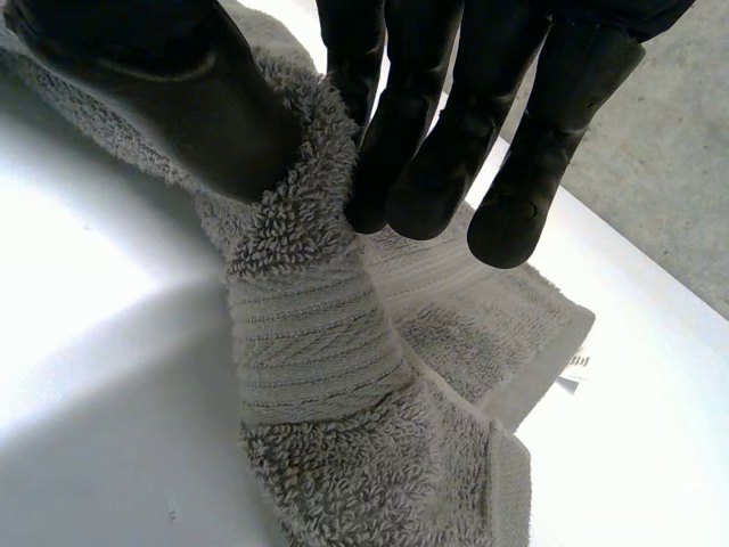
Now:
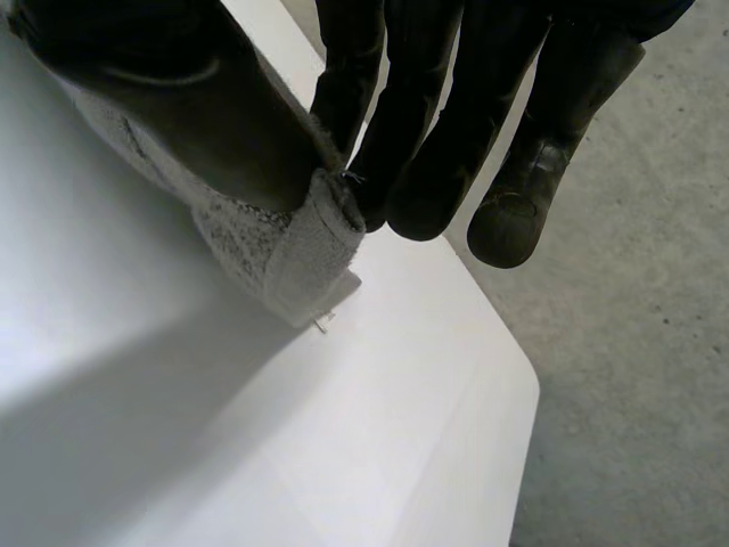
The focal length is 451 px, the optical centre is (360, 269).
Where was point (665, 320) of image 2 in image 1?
out of view
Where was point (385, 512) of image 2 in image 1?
out of view
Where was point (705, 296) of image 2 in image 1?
out of view
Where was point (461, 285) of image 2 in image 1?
[681, 296]
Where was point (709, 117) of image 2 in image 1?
out of view
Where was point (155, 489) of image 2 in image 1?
out of view
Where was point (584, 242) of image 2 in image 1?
out of view
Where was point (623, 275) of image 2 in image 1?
out of view
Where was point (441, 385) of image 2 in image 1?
out of view
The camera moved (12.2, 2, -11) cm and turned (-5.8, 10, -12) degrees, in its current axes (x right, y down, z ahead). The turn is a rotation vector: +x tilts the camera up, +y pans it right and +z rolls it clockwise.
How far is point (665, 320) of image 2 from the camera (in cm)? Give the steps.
In image 1: out of view, so can't triangulate
Depth ≈ 65.9 cm
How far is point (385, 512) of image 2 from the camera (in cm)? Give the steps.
In image 1: out of view, so can't triangulate
Depth ≈ 34.9 cm
